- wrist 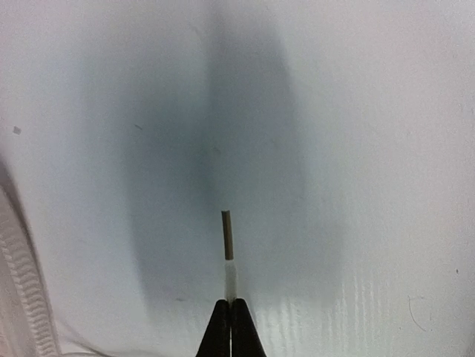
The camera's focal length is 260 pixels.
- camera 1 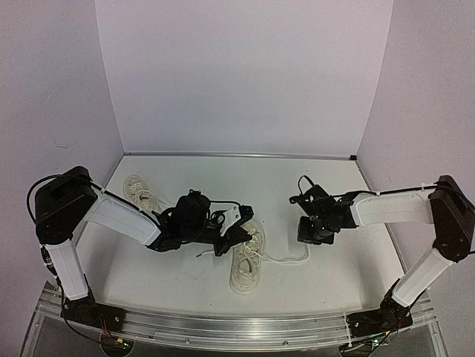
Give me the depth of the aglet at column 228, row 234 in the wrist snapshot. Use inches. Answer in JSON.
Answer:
{"result_in": 5.2}
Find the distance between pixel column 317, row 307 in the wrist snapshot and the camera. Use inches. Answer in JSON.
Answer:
{"result_in": 5.0}
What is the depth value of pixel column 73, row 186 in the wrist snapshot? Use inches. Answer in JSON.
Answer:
{"result_in": 5.6}
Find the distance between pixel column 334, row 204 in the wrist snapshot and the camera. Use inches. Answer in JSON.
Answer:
{"result_in": 4.9}
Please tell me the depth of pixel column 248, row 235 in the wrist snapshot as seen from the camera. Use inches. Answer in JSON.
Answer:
{"result_in": 5.1}
